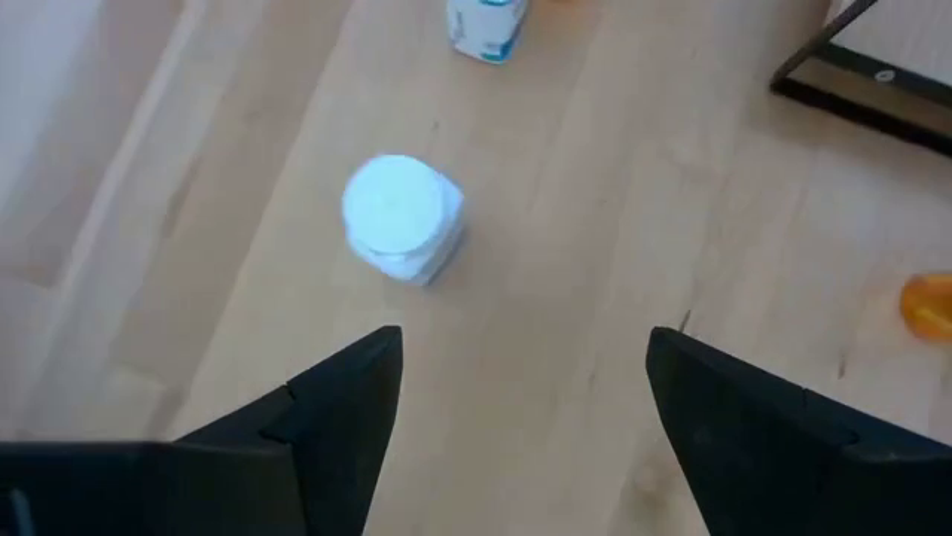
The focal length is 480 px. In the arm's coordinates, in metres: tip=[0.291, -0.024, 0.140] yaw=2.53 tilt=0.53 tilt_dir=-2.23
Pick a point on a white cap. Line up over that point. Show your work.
White cap: pixel (394, 191)
Spot straight below the gripper: (494, 359)
Offset right in the picture ≈ -0.041 m
Offset up in the picture ≈ 0.064 m
Picture right, in the arm's axes = (cos(yaw), sin(yaw)) = (cos(2.53), sin(2.53)) = (-0.819, 0.574)
Picture up, in the arm's axes = (-sin(yaw), cos(yaw)) = (-0.574, -0.819)
Move = offset right × picture right + offset up × picture up = -0.041 × (-0.819, 0.574) + 0.064 × (-0.574, -0.819) = (-0.003, -0.076) m
Target = tip + move = (0.291, -0.024) + (-0.003, -0.076) = (0.288, -0.100) m
Length of the move = √((-0.003)² + (-0.076)²) = 0.076 m
Lined up already (within 0.02 m)? 0.076 ≥ 0.02, so no
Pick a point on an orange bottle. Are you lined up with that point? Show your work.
Orange bottle: pixel (927, 291)
Spot straight below the gripper: (494, 359)
Offset right in the picture ≈ 0.228 m
Offset up in the picture ≈ 0.033 m
Picture right, in the arm's axes = (cos(yaw), sin(yaw)) = (cos(2.53), sin(2.53)) = (-0.819, 0.574)
Picture up, in the arm's axes = (-sin(yaw), cos(yaw)) = (-0.574, -0.819)
Move = offset right × picture right + offset up × picture up = 0.228 × (-0.819, 0.574) + 0.033 × (-0.574, -0.819) = (-0.206, 0.104) m
Target = tip + move = (0.291, -0.024) + (-0.206, 0.104) = (0.085, 0.080) m
Length of the move = √((-0.206)² + 0.104²) = 0.231 m
Lined up (within 0.02 m)? 0.231 ≥ 0.02, so no
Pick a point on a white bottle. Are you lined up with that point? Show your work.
White bottle: pixel (484, 37)
Spot straight below the gripper: (494, 359)
Offset right in the picture ≈ -0.004 m
Offset up in the picture ≈ 0.167 m
Picture right, in the arm's axes = (cos(yaw), sin(yaw)) = (cos(2.53), sin(2.53)) = (-0.819, 0.574)
Picture up, in the arm's axes = (-sin(yaw), cos(yaw)) = (-0.574, -0.819)
Move = offset right × picture right + offset up × picture up = -0.004 × (-0.819, 0.574) + 0.167 × (-0.574, -0.819) = (-0.093, -0.139) m
Target = tip + move = (0.291, -0.024) + (-0.093, -0.139) = (0.198, -0.163) m
Length of the move = √((-0.093)² + (-0.139)²) = 0.167 m
Lined up (within 0.02 m)? 0.167 ≥ 0.02, so no
